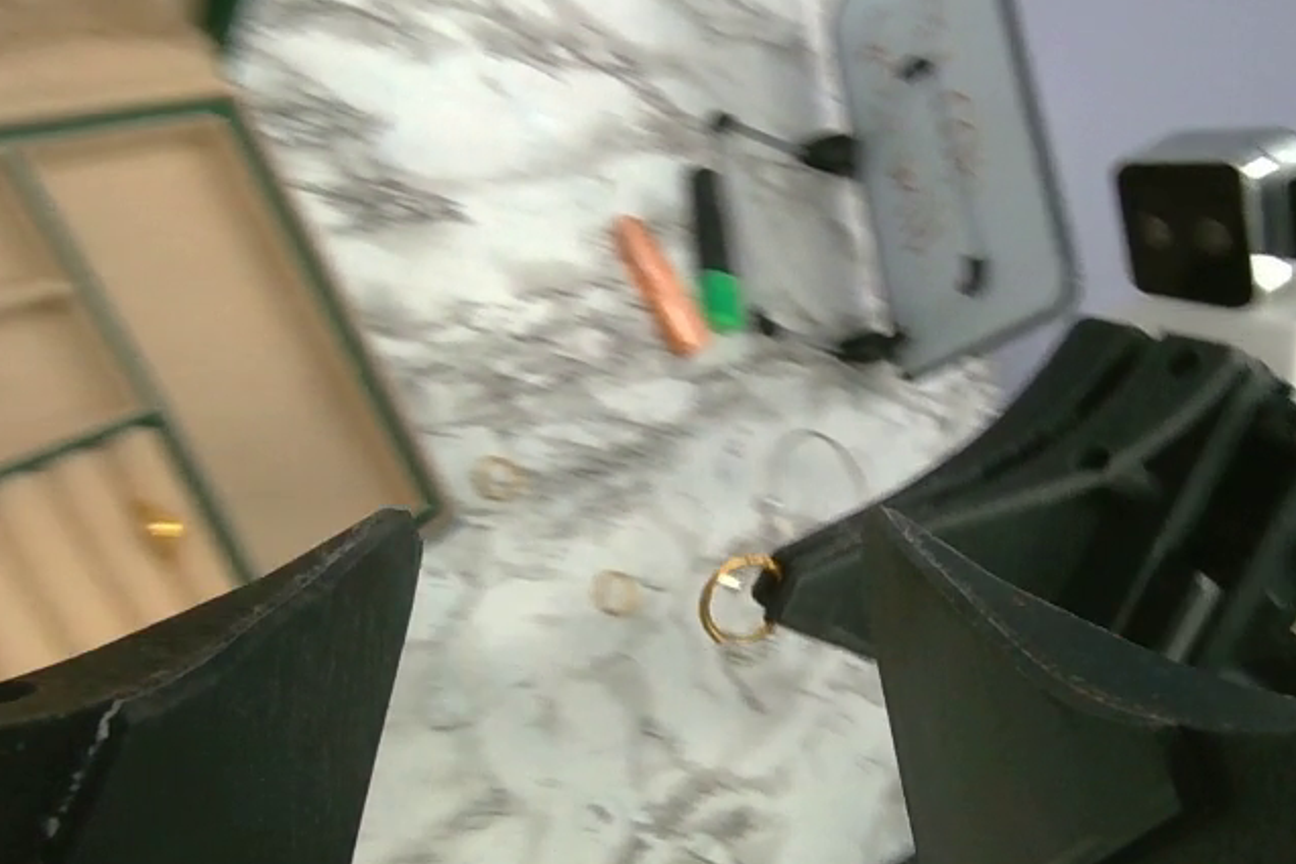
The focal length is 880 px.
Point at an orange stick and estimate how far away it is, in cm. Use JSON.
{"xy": [662, 289], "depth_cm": 49.5}
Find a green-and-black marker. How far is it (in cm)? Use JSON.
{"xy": [723, 289], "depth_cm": 52.9}
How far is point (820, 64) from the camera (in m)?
0.707
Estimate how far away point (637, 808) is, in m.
0.417
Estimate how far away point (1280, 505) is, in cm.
20.2
